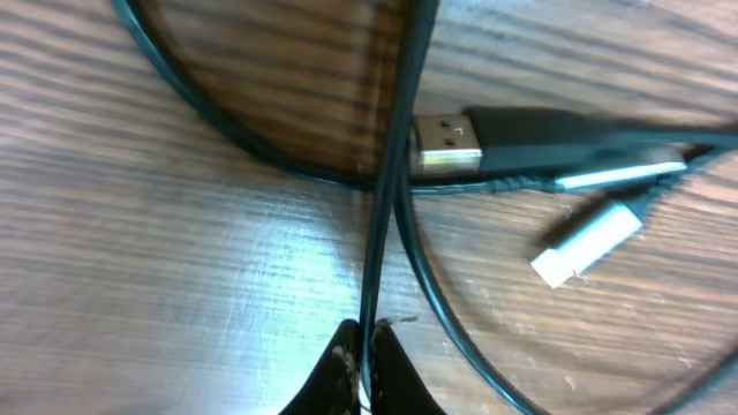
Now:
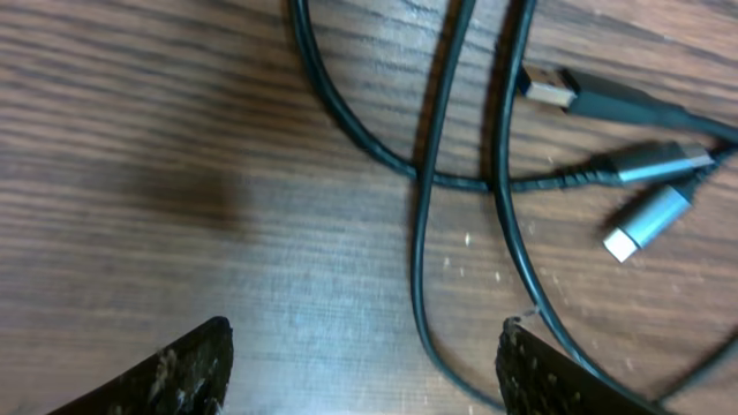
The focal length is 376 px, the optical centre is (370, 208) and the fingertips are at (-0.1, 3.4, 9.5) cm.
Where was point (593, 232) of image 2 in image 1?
[531, 242]
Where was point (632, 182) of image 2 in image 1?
[580, 188]
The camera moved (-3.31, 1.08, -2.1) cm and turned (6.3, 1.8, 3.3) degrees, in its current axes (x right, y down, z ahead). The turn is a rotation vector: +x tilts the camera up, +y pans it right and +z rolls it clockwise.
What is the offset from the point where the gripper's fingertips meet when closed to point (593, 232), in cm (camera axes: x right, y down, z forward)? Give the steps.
Same point in image 1: (531, 242)
Lens distortion: small
Corrected for the turn = (531, 242) rotated by (-6.3, -1.8, -3.3) degrees = (522, 274)
Disparity in x = 522 - 593 = -71 px
Pixels from centre = 522 - 370 = 152 px
Depth = (focal length · move right - pixels from centre · move ahead) / disparity = (376 · (-3.31) - 152 · (-2.1)) / (-71) = (-1244.56 - (-319.2)) / (-71) = -925.36 / (-71) = 13.0 cm
Right of the camera = (x - centre x) · depth / focal length = (593 - 370) · 13.0 / 376 = 7.7 cm
Down from the camera = (y - centre y) · depth / focal length = (232 - 208) · 13.0 / 376 = 0.8 cm
Offset = (right, down, depth) - fingertips = (7.7, 0.8, 13.0) - (-0.1, 3.4, 9.5) = (7.8, -2.6, 3.5) cm
If I closed now, would that point be between the fingertips? no
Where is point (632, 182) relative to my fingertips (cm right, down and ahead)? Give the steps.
Same point in image 1: (580, 188)
Lens distortion: small
Corrected for the turn = (580, 188) rotated by (-6.3, -1.8, -3.3) degrees = (564, 218)
Disparity in x = 564 - 632 = -68 px
Pixels from centre = 564 - 370 = 194 px
Depth = (focal length · move right - pixels from centre · move ahead) / disparity = (376 · (-3.31) - 194 · (-2.1)) / (-68) = (-1244.56 - (-407.4)) / (-68) = -837.16 / (-68) = 12.3 cm
Right of the camera = (x - centre x) · depth / focal length = (632 - 370) · 12.3 / 376 = 8.6 cm
Down from the camera = (y - centre y) · depth / focal length = (182 - 208) · 12.3 / 376 = -0.9 cm
Offset = (right, down, depth) - fingertips = (8.6, -0.9, 12.3) - (-0.1, 3.4, 9.5) = (8.7, -4.3, 2.8) cm
If I closed now, would that point be between the fingertips? no
